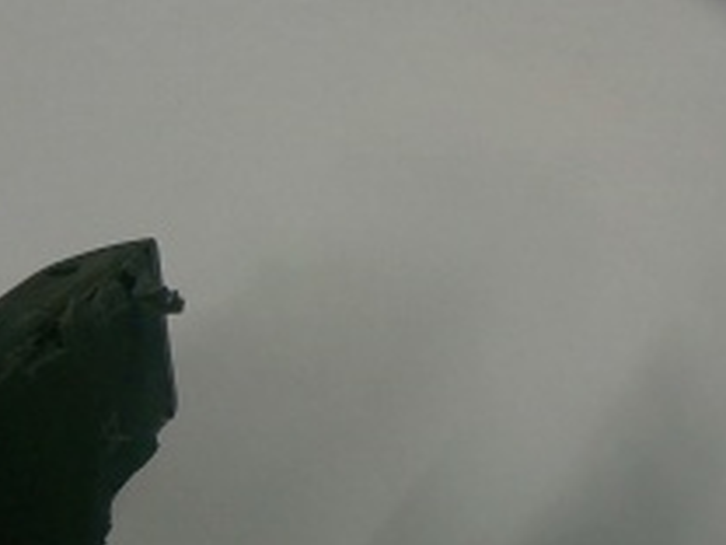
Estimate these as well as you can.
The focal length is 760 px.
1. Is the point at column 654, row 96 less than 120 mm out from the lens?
no
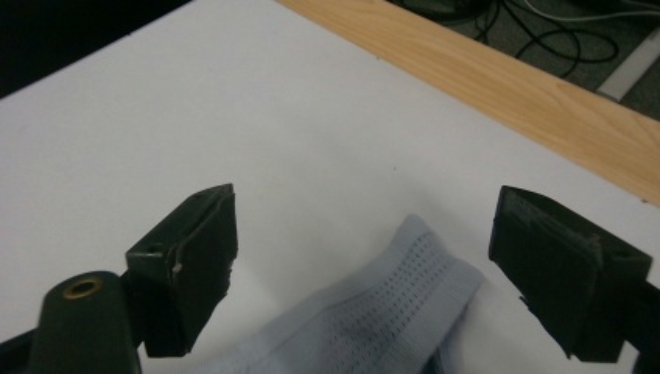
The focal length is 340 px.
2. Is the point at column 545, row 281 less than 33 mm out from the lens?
no
